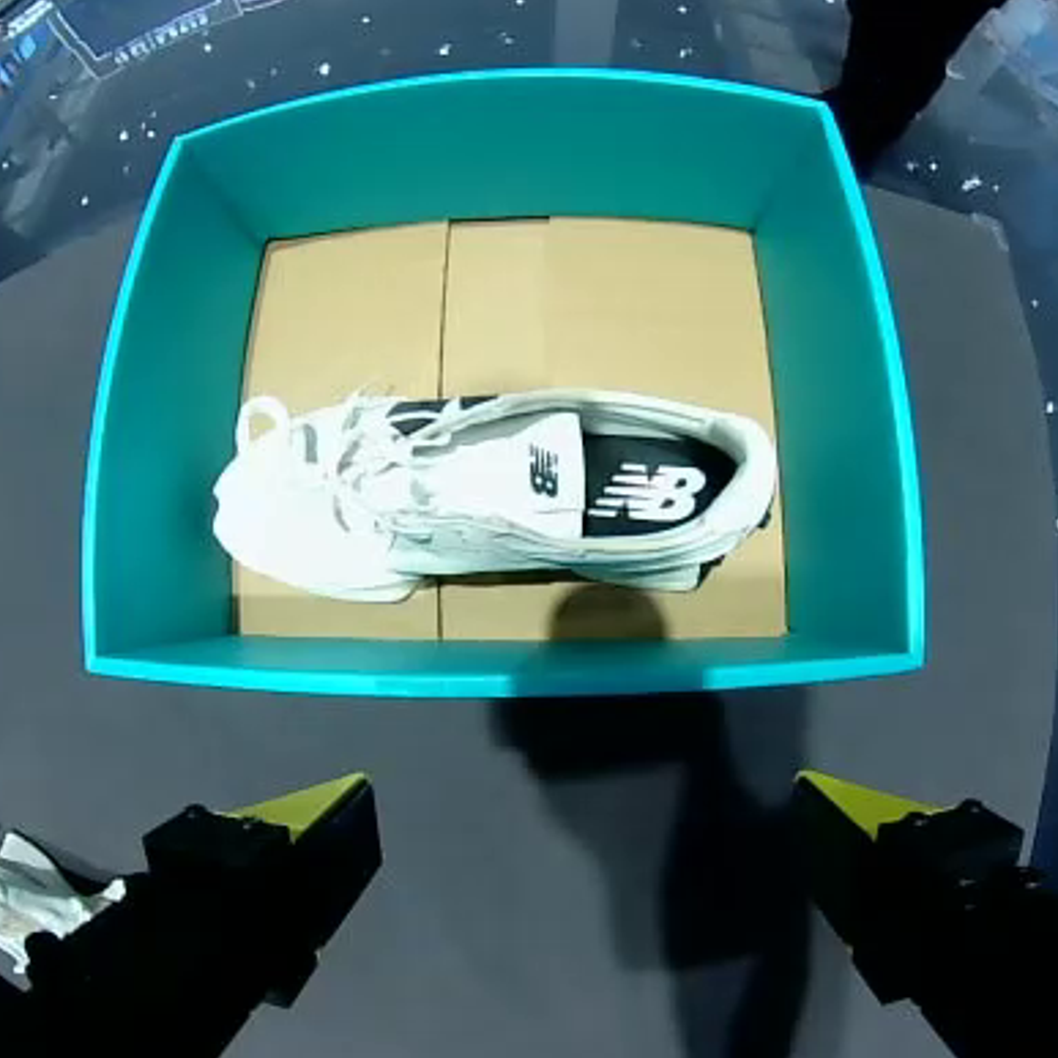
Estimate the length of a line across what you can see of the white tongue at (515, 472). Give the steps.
True span ≈ 7.1 cm
Edge pixels: (419, 472), (583, 472)
Apparent span = 583 − 419 = 164 px
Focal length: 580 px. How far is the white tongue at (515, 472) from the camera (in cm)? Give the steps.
Distance = focal length × true span / apparent span = 580 × 7.1 / 164 = 25.1 cm
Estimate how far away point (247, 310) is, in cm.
32.6
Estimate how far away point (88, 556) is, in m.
0.192
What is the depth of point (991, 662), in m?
0.361
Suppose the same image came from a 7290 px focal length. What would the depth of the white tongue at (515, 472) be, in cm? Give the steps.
Distance = focal length × true span / apparent span = 7290 × 7.1 / 164 = 315.6 cm
